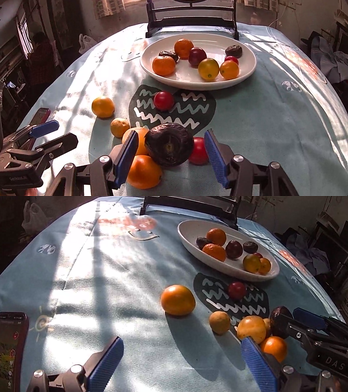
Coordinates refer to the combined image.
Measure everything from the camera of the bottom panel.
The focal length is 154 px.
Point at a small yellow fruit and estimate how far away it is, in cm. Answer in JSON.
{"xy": [219, 322], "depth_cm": 17.4}
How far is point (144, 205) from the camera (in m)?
0.441
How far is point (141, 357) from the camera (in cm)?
14.1
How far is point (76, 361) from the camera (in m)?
0.115
